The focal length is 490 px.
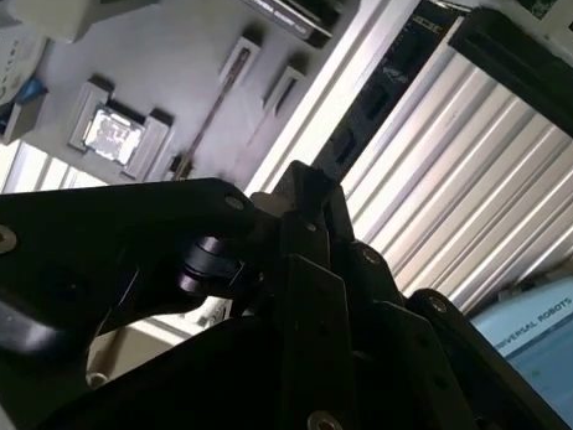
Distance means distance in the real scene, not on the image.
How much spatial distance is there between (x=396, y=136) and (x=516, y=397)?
295 mm

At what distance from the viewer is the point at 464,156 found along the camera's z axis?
37.6cm

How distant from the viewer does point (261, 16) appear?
0.324 m

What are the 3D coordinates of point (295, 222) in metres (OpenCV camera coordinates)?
(0.002, 0.002, 0.119)

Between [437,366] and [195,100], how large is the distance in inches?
11.92

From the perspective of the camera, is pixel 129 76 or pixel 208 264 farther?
pixel 129 76

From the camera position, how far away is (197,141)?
364 mm

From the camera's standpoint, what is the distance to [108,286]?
0.075 m

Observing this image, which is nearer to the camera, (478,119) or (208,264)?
(208,264)

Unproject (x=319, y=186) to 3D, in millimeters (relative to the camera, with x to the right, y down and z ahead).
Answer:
(10, -8, 144)

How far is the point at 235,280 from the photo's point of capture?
110 millimetres

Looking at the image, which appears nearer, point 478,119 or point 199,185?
point 199,185

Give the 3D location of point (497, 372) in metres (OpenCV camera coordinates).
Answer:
(0.043, 0.032, 0.099)

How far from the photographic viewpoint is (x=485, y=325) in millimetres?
414

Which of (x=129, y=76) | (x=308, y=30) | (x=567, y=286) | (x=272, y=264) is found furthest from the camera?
(x=567, y=286)

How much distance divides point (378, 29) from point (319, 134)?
8.5 centimetres

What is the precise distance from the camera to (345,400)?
0.069 metres

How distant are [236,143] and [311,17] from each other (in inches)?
5.08

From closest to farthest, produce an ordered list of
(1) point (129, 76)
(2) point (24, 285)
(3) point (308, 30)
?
(2) point (24, 285) < (3) point (308, 30) < (1) point (129, 76)

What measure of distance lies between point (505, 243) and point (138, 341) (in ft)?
1.135

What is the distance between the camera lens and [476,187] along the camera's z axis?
0.388m

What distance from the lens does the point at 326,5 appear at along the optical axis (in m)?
0.286

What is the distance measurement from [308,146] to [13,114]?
0.668ft
